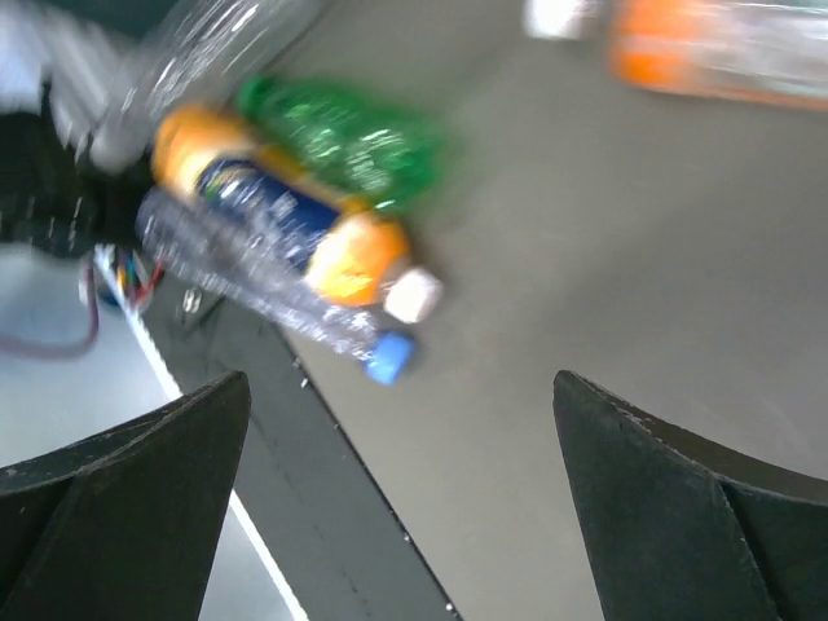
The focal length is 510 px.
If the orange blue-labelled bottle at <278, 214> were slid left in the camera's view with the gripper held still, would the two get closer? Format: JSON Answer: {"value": "no"}
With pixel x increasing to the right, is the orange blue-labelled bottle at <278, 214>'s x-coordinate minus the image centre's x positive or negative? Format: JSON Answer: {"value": "negative"}
